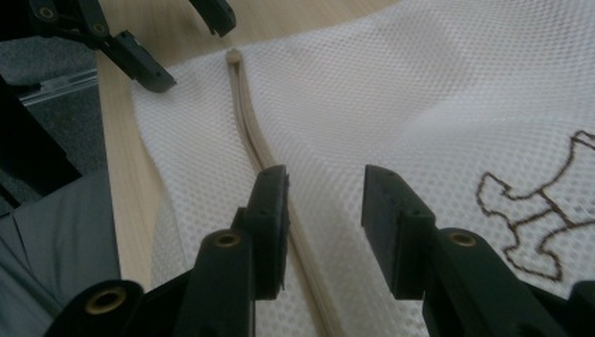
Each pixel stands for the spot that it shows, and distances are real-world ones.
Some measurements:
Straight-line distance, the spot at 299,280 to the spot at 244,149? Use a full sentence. The direct distance between the spot at 299,280 and the spot at 244,149 works out to 8 centimeters.
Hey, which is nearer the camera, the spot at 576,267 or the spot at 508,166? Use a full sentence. The nearer to the camera, of the spot at 576,267 and the spot at 508,166, is the spot at 576,267.
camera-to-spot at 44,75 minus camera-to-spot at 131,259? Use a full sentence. Along the depth axis, the spot at 44,75 lies beyond the spot at 131,259 by 91 centimeters.
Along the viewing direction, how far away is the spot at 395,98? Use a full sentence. The image puts the spot at 395,98 at a depth of 20 centimeters.
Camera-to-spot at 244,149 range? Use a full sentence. Looking through the camera, the spot at 244,149 is about 19 centimeters away.
